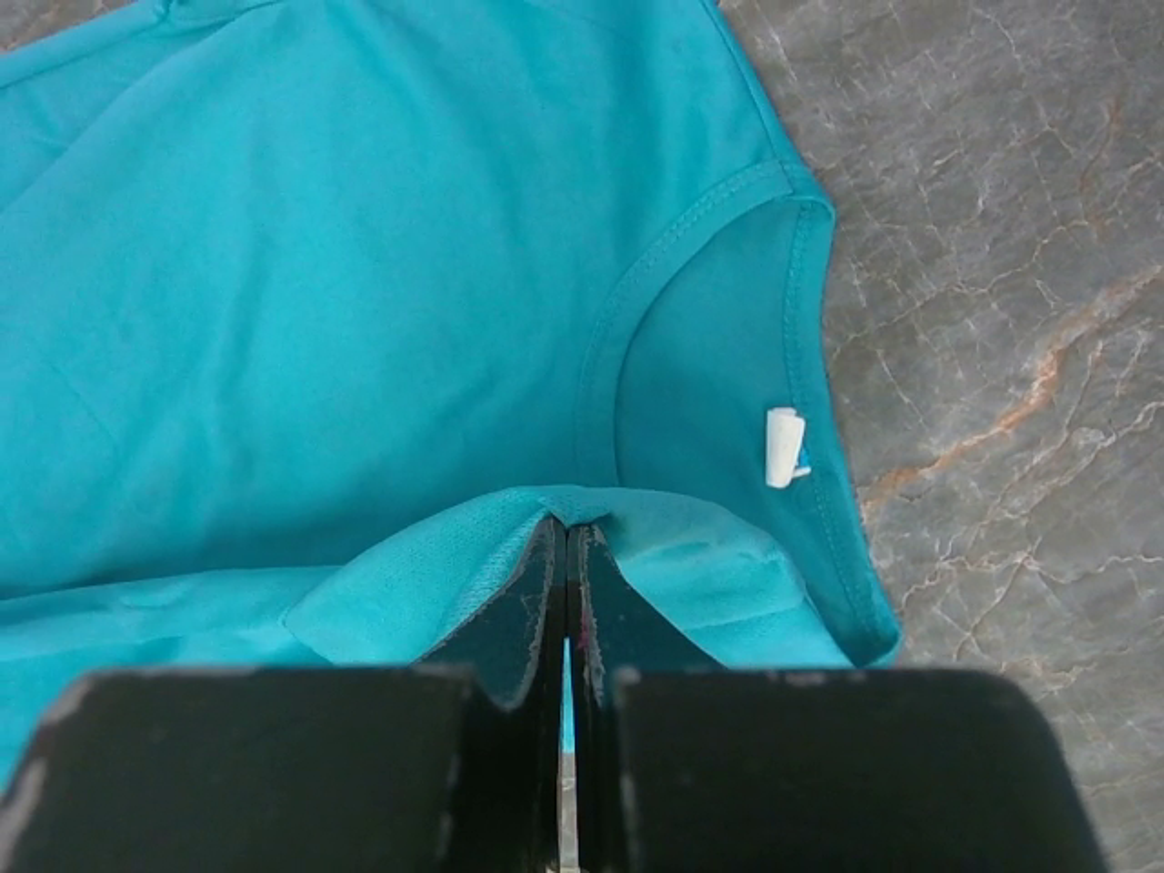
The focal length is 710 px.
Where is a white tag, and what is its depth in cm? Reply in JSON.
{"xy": [786, 426], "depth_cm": 25.3}
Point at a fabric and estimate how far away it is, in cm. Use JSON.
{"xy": [377, 282], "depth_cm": 27.5}
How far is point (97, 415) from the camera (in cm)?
30.2
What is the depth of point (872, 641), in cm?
26.0
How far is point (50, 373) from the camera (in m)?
0.303
